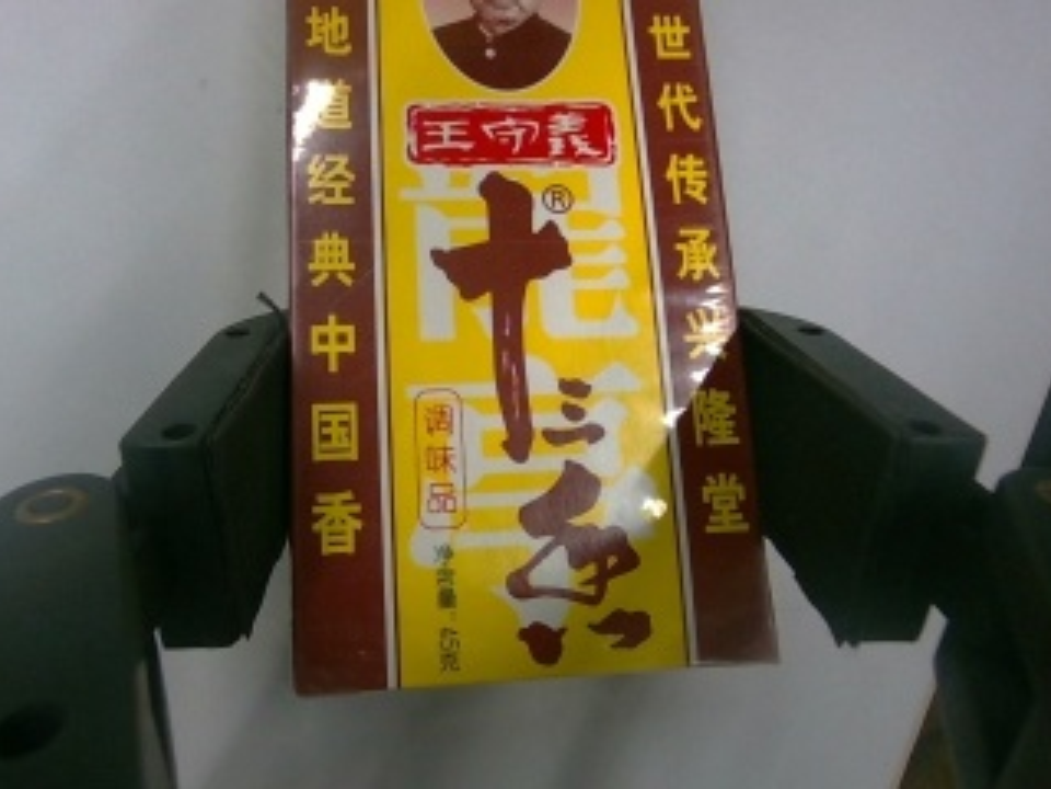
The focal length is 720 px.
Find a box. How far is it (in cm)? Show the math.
Location: (523, 527)
Edge pixels: (293, 347), (736, 333)
Size in pixels = sqrt((736 - 293)**2 + (347 - 333)**2) = 443 px
Real size ~ 5.1 cm
Distance from the camera = focal length * real size / size in pixels = 720 * 5.1 / 443 = 8.3 cm
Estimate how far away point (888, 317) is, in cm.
12.6
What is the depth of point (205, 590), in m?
0.065
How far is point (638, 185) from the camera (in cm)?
8.7
